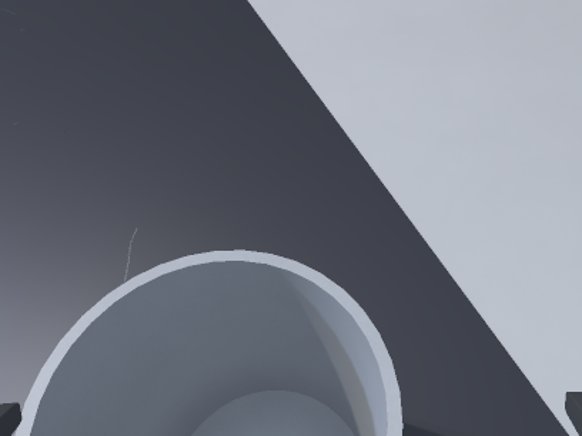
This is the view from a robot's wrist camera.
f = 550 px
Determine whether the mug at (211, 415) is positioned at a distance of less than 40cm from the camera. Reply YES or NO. YES
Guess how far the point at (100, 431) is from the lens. The point at (100, 431) sits about 14.7cm away.
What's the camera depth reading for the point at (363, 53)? 33.6cm.
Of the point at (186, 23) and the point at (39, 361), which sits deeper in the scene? The point at (186, 23) is more distant.
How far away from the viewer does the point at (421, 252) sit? Approximately 25.0cm.
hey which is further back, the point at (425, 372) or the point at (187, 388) The point at (425, 372) sits farther back.
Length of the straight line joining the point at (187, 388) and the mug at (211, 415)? Roughly 3.4cm in a straight line.
